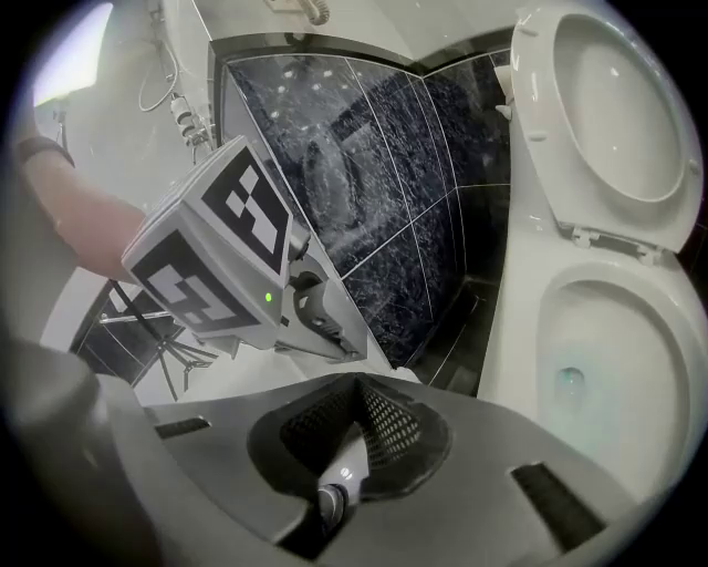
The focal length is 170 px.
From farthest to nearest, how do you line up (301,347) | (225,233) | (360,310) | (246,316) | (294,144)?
(360,310), (294,144), (301,347), (246,316), (225,233)

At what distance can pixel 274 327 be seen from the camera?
9.1cm

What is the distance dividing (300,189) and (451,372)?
2.032 ft

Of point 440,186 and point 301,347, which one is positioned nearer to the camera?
point 301,347

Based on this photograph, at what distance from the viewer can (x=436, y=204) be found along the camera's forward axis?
43.5 cm

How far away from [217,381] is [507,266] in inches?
22.62

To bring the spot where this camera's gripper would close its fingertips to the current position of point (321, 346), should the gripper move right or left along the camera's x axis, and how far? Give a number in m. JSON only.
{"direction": "left", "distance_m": 0.025}

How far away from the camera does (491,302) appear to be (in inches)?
22.47

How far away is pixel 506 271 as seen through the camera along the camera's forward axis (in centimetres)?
20.0

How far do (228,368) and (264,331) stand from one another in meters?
0.313

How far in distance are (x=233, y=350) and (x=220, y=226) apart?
0.103 m

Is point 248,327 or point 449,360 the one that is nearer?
point 248,327

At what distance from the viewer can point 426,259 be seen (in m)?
0.458

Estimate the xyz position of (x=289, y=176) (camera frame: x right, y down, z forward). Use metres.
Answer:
(-0.092, -0.152, 0.199)

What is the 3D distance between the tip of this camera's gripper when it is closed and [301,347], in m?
0.049

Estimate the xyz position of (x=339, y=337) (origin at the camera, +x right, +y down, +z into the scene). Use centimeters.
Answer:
(-1.6, 4.9, 15.6)

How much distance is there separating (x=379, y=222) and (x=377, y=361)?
1.132 ft

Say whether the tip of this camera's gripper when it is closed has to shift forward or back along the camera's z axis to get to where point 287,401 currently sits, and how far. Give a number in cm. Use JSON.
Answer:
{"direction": "back", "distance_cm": 5.5}

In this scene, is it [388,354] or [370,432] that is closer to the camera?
[370,432]

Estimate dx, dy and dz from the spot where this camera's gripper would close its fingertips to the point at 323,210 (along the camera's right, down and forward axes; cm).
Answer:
(-4.2, -16.9, 13.7)

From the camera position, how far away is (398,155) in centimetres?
30.7

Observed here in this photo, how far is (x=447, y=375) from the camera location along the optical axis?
0.456 meters

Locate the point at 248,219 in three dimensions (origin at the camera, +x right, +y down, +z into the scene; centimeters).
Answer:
(-5.7, -3.5, 7.7)

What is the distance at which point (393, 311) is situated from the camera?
41.1cm

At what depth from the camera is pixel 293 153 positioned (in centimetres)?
19.2

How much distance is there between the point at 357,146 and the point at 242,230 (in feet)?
0.941

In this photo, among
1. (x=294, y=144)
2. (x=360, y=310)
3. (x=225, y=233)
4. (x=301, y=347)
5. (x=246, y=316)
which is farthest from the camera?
(x=360, y=310)
